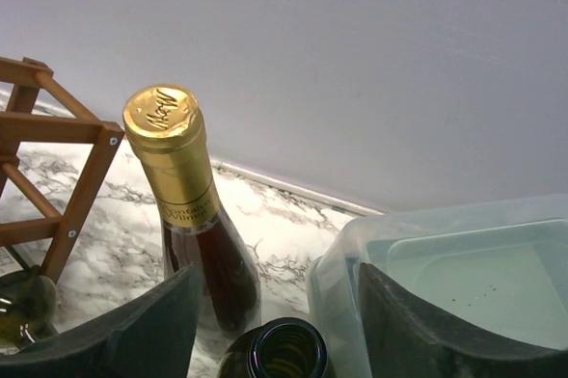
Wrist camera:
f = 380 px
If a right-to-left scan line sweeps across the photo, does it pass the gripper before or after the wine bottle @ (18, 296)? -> before
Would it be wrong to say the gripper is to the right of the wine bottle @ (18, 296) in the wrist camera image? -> no
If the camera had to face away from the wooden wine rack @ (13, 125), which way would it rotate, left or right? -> right
